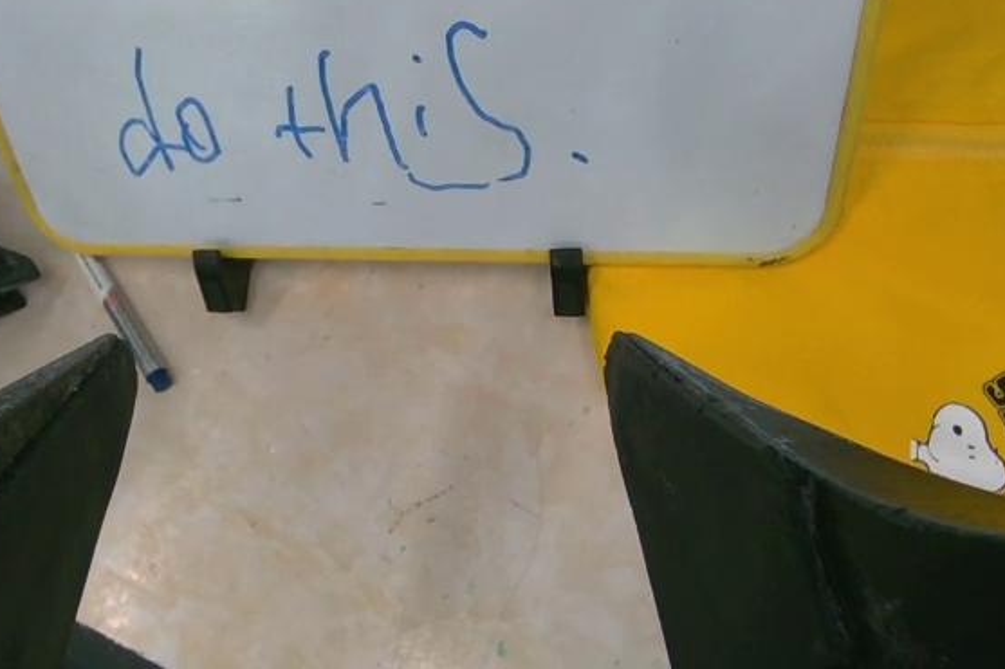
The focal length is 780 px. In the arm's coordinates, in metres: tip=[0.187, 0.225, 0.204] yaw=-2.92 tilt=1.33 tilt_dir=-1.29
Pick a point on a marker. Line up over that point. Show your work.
Marker: pixel (118, 307)
Where the gripper would land: (479, 493)
Offset right in the image ≈ -0.169 m
Offset up in the image ≈ 0.088 m
Image right, in the arm's axes = (cos(yaw), sin(yaw)) = (cos(-2.92), sin(-2.92)) = (-0.976, -0.220)
Image up, in the arm's axes = (-sin(yaw), cos(yaw)) = (0.220, -0.976)
Move = offset right × image right + offset up × image up = -0.169 × (-0.976, -0.220) + 0.088 × (0.220, -0.976) = (0.184, -0.049) m
Target = tip + move = (0.187, 0.225) + (0.184, -0.049) = (0.371, 0.176) m
Length of the move = √(0.184² + (-0.049)²) = 0.190 m
Lined up before the move (within 0.02 m)? 0.190 ≥ 0.02, so no
